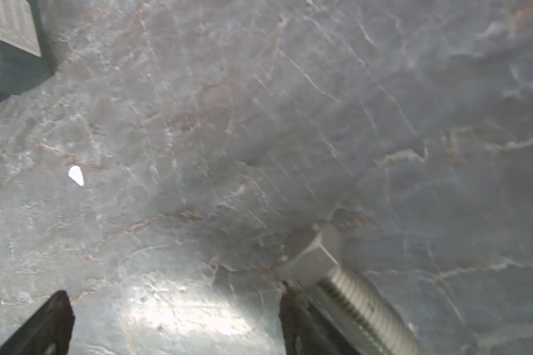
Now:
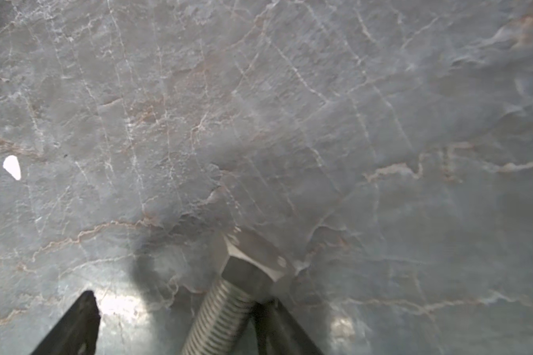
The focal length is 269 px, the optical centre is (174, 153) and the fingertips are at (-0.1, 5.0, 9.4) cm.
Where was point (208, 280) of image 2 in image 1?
[244, 260]
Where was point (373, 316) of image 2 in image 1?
[392, 284]
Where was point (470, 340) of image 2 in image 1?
[484, 303]
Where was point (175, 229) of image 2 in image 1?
[212, 218]
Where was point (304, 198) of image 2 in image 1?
[322, 185]
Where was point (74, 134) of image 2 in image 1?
[124, 145]
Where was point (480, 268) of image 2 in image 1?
[489, 238]
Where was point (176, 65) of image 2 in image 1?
[204, 81]
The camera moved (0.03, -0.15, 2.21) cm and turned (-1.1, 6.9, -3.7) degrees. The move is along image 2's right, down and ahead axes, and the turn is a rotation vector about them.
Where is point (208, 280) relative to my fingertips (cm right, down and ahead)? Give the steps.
Match in image 1: (244, 260)
Lens distortion: small
With the camera's turn undone = (244, 260) rotated by (1.1, -6.9, 3.7) degrees = (203, 255)
Shift in y = 255 - 280 = -25 px
Pixels from centre = 255 - 153 = 102 px
Depth = (focal length · move down - pixels from centre · move ahead) / shift = (269 · (-0.15) - 102 · 2.21) / (-25) = (-40.35 - 225.42) / (-25) = -265.77 / (-25) = 10.6 cm
Right of the camera ≈ 1.3 cm
Down from the camera ≈ 4.7 cm
Offset = (right, down, depth) - fingertips = (1.3, 4.7, 10.6) - (-0.1, 5.0, 9.4) = (1.4, -0.3, 1.2) cm
Is that point where the fingertips would close? maybe
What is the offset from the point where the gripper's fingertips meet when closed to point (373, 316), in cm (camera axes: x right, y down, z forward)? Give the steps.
Match in image 1: (392, 284)
Lens distortion: small
With the camera's turn undone = (392, 284) rotated by (1.1, -6.9, 3.7) degrees = (334, 279)
Shift in x = 334 - 373 = -39 px
Pixels from centre = 334 - 174 = 160 px
Depth = (focal length · move right - pixels from centre · move ahead) / shift = (269 · 0.03 - 160 · 2.21) / (-39) = (8.07 - 353.6) / (-39) = -345.53 / (-39) = 8.9 cm
Right of the camera ≈ 6.6 cm
Down from the camera ≈ 5.1 cm
Offset = (right, down, depth) - fingertips = (6.6, 5.1, 8.9) - (-0.1, 5.0, 9.4) = (6.7, 0.1, -0.5) cm
Is that point where the fingertips would close? no
